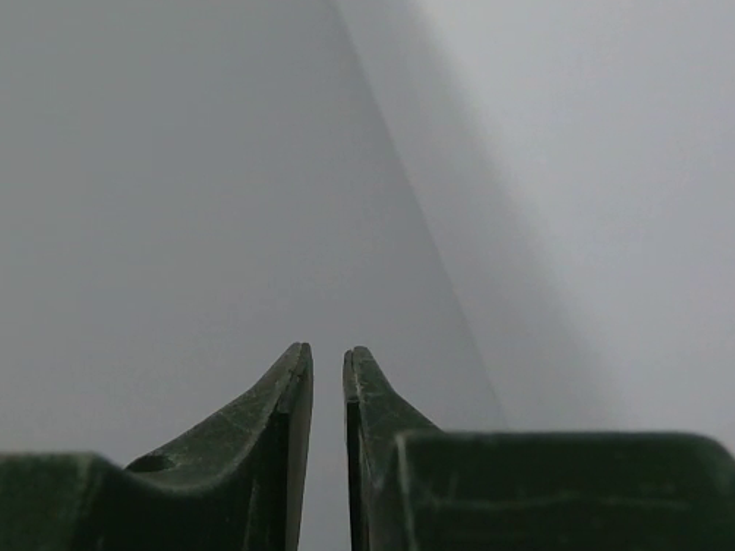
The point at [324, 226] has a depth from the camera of 27.9 in.
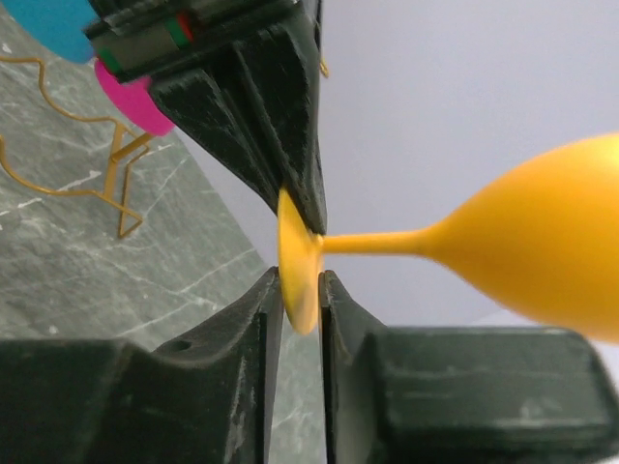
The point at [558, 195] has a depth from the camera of 4.9 in.
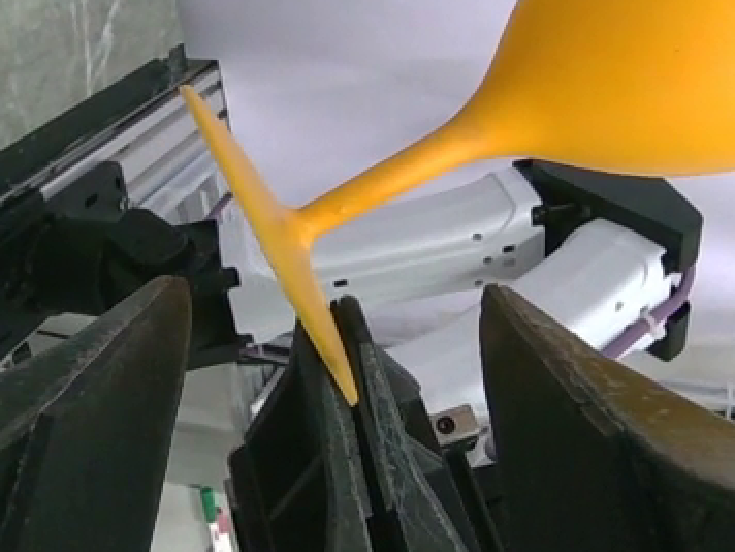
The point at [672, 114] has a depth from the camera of 6.2 in.
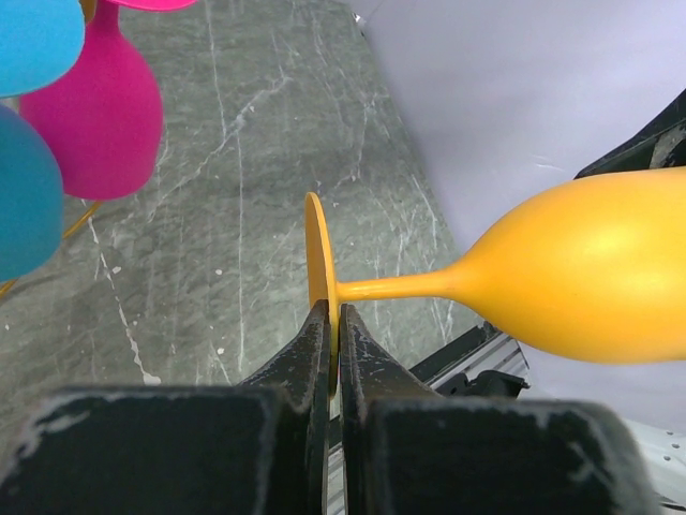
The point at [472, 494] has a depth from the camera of 1.4 in.
